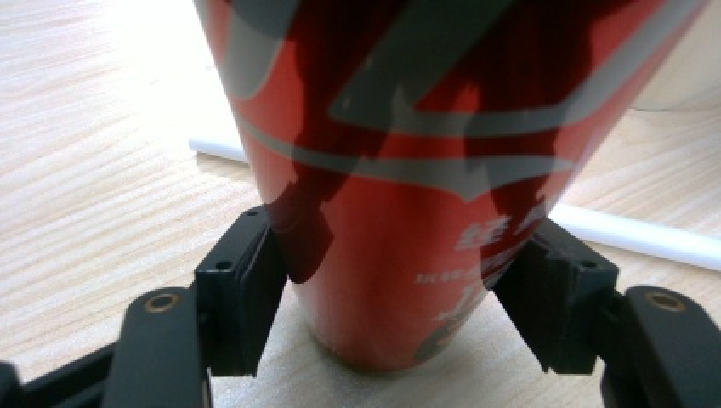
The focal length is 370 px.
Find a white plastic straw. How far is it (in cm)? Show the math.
Pixel: (630, 233)
Edge pixels: (633, 250), (639, 221)
Apparent size = sqrt((639 - 633)**2 + (250 - 221)**2) = 30 px
Physical size ~ 1.1 cm
Distance = focal length * physical size / apparent size = 370 * 1.1 / 30 = 13.6 cm
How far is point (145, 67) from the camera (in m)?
0.205
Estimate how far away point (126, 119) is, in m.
0.180
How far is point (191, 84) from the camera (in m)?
0.196
